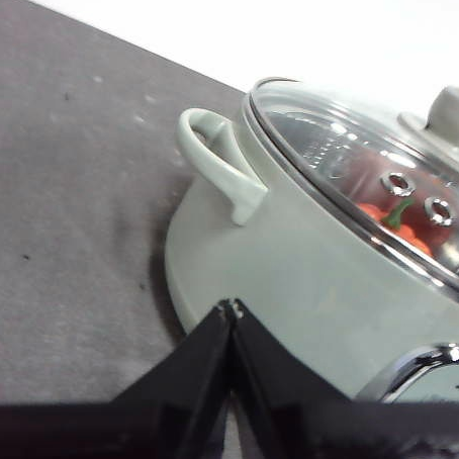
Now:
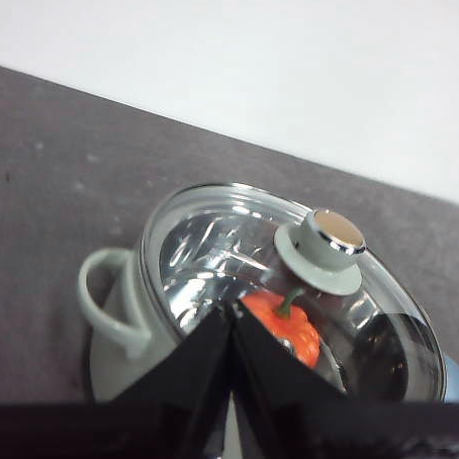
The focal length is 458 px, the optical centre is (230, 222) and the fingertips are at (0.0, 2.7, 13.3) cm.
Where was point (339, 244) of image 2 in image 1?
out of view
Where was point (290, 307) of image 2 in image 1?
[399, 219]
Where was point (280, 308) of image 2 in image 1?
[389, 219]
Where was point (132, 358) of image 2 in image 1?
[240, 220]
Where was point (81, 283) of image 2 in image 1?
[183, 124]
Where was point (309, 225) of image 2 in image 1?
[451, 95]
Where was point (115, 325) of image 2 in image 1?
[225, 165]
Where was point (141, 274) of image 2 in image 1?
[251, 130]
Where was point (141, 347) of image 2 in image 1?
[253, 204]
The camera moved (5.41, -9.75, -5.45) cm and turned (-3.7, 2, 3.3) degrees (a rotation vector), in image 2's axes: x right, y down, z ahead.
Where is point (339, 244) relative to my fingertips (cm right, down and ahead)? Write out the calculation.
In image 1: out of view, so can't triangulate
Depth ~ 30.0 cm
Right of the camera = (x - centre x) * depth / focal length = (339 - 230) * 30.0 / 458 = 7.1 cm
Down from the camera = (y - centre y) * depth / focal length = (244 - 222) * 30.0 / 458 = 1.4 cm
Offset = (right, down, depth) - fingertips = (7.1, 1.4, 30.0) - (0.0, 2.7, 13.3) = (7.1, -1.3, 16.7) cm
Between the fingers? no
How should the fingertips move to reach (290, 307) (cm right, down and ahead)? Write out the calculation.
In image 1: (399, 219)
Lens distortion: small
With the camera's turn undone = (399, 219) rotated by (3.7, -2, -3.3) degrees = (380, 180)
Disparity in y = 180 - 307 = -127 px
Pixels from centre = 180 - 222 = -42 px
Depth = (focal length * move down - pixels from centre * move ahead) / disparity = (458 * (-9.75) - (-42) * (-5.45)) / (-127) = (-4465.5 - 228.9) / (-127) = -4694.4 / (-127) = 37.0 cm
Right of the camera = (x - centre x) * depth / focal length = (290 - 230) * 37.0 / 458 = 4.8 cm
Down from the camera = (y - centre y) * depth / focal length = (307 - 222) * 37.0 / 458 = 6.9 cm
Offset = (right, down, depth) - fingertips = (4.8, 6.9, 37.0) - (0.0, 2.7, 13.3) = (4.8, 4.2, 23.7) cm
Between the fingers? no
